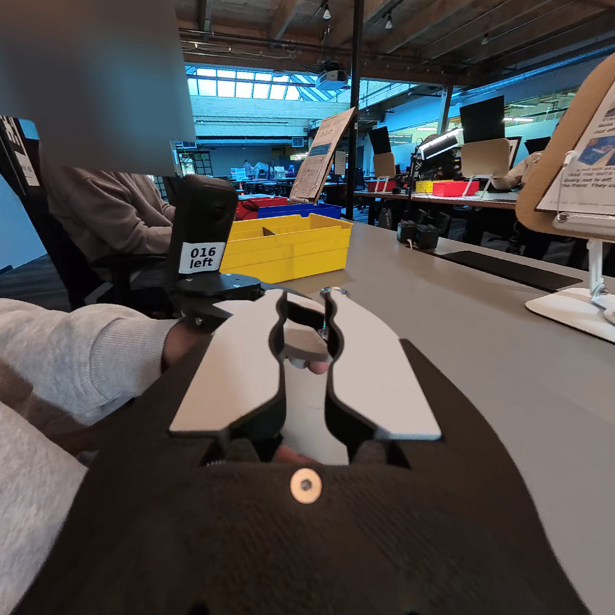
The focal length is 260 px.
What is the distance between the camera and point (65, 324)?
0.809 ft

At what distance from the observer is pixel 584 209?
1.038ft

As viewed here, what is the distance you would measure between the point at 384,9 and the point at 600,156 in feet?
21.227

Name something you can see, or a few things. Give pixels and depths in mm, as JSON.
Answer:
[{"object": "black mat", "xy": [509, 269], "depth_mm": 562}]

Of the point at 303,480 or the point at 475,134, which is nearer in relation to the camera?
the point at 303,480

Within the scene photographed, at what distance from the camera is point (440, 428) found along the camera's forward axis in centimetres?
6.6

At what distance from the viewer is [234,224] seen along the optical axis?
63.4 centimetres

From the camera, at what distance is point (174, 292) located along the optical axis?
207 mm

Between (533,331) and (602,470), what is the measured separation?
204 millimetres

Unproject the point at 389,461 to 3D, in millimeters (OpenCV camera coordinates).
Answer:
(21, 39, 66)

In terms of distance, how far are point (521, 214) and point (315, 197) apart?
0.966 m

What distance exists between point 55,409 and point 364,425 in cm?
32.0

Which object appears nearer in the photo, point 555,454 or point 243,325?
point 243,325

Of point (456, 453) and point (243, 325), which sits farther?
point (243, 325)

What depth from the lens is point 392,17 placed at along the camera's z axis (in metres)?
4.693

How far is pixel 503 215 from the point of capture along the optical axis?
67.08 inches

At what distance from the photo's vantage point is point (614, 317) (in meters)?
0.359

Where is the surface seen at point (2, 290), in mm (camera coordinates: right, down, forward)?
(-3072, -172, 2596)
